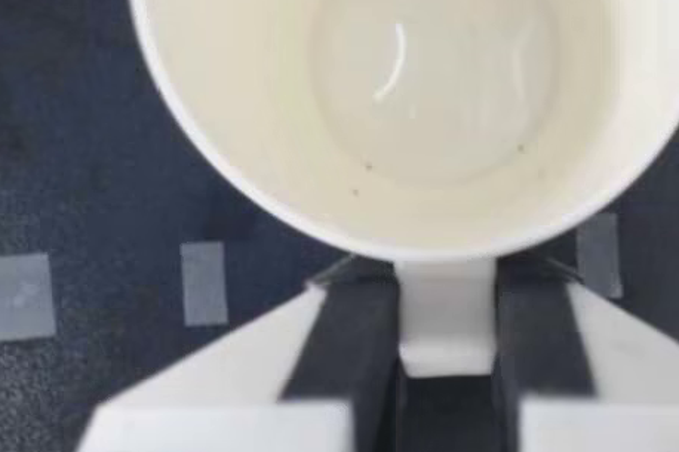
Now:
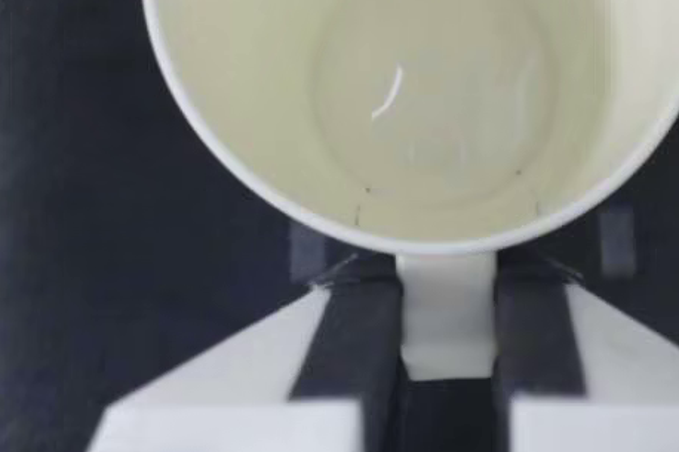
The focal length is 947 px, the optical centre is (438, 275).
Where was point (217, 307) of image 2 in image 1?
[57, 10]
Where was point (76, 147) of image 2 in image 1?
out of view
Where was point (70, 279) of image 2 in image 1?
out of view
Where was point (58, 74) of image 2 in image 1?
out of view
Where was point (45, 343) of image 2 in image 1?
out of view
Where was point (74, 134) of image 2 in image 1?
out of view
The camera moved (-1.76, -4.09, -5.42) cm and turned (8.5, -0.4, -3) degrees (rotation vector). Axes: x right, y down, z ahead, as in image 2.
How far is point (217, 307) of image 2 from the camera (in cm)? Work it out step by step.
Same point in image 1: (57, 10)
Lens distortion: small
Corrected for the turn = (57, 10) rotated by (-8.5, 0.4, 3) degrees = (87, 138)
Disparity in y = 138 - 307 = -169 px
Pixels from centre = 138 - 275 = -137 px
Depth = (focal length * move down - pixels from centre * move ahead) / disparity = (947 * (-4.09) - (-137) * (-5.42)) / (-169) = (-3873.23 - 742.54) / (-169) = -4615.77 / (-169) = 27.3 cm
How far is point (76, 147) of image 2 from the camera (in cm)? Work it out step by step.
Same point in image 1: out of view, so can't triangulate
Estimated depth: about 27.5 cm
